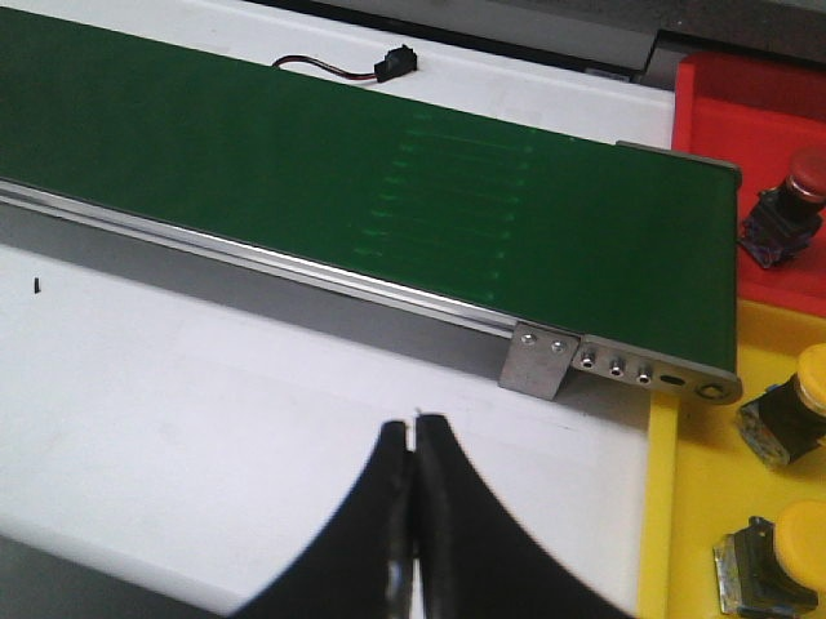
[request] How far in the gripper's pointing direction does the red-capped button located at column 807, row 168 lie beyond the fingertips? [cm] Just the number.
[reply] 29.6
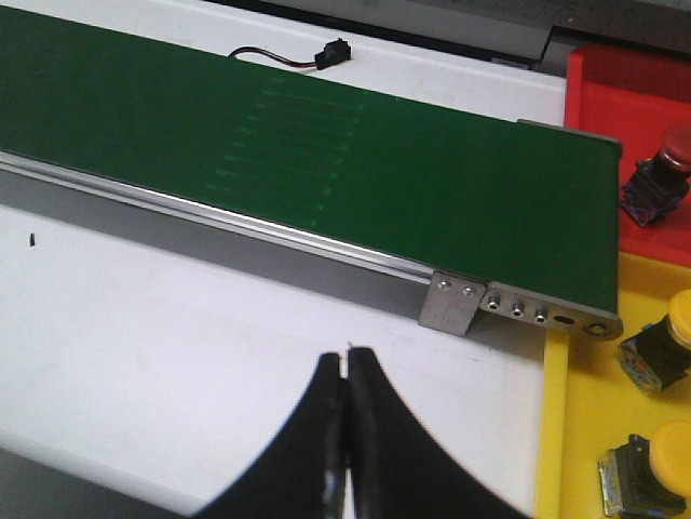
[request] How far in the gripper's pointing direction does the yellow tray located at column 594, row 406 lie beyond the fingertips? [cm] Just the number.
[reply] 19.6
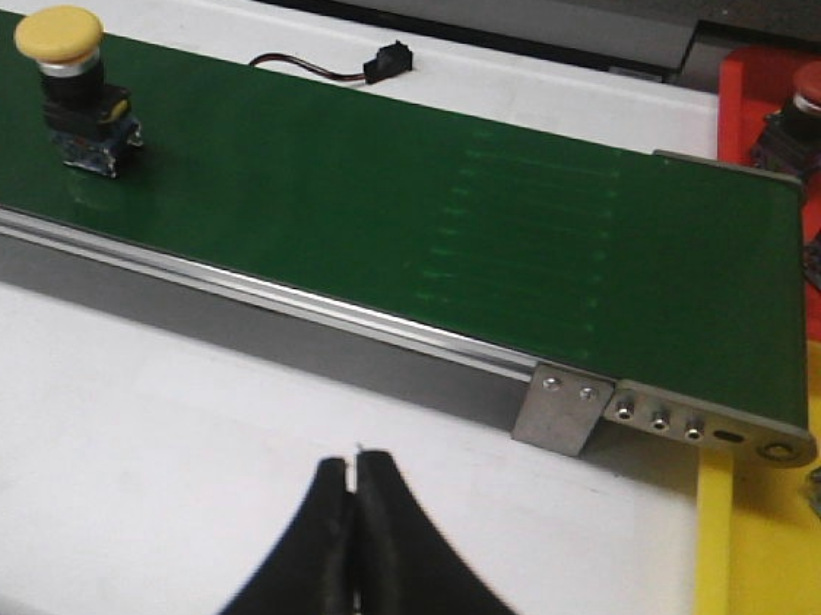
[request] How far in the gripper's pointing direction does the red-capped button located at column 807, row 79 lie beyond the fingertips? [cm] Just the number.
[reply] 34.0
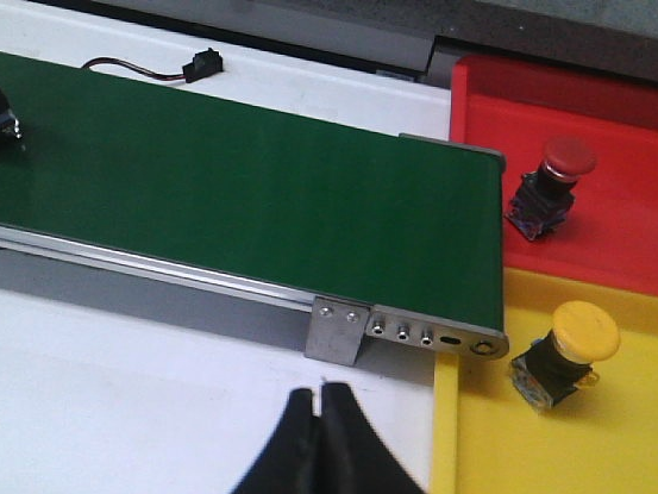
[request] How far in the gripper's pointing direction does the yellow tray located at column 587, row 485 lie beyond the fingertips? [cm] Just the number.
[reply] 18.9
